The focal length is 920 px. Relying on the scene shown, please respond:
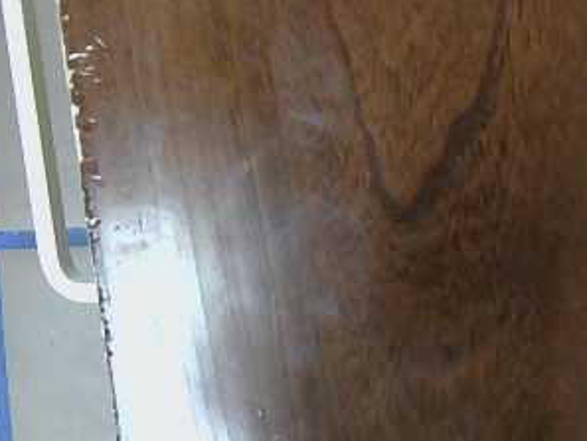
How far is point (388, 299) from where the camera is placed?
0.293 m

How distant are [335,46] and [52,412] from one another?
32.7cm

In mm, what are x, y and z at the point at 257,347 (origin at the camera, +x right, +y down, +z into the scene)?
(-11, 41, 298)

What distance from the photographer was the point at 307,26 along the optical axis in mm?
288

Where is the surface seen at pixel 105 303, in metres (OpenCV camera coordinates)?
(-0.060, 0.027, 0.301)

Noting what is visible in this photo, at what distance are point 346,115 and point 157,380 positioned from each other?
0.345 feet

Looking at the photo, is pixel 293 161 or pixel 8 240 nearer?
pixel 293 161

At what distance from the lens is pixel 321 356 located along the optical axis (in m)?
0.296

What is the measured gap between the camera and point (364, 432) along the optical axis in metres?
0.297

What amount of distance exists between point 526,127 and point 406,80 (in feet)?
0.134

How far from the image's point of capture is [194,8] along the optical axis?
29.0 centimetres

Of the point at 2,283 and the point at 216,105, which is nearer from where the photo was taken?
the point at 216,105

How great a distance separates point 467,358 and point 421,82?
0.090 meters

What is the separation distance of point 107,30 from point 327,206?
8.6 centimetres

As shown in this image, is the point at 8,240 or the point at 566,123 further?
the point at 8,240

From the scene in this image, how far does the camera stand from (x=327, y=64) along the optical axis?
28.8 centimetres

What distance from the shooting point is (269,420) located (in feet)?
0.982

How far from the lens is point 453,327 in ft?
0.956

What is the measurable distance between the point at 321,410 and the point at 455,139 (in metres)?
0.098

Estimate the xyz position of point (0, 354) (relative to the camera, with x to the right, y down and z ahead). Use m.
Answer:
(-0.162, 0.076, 0.530)

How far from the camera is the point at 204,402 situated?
301mm
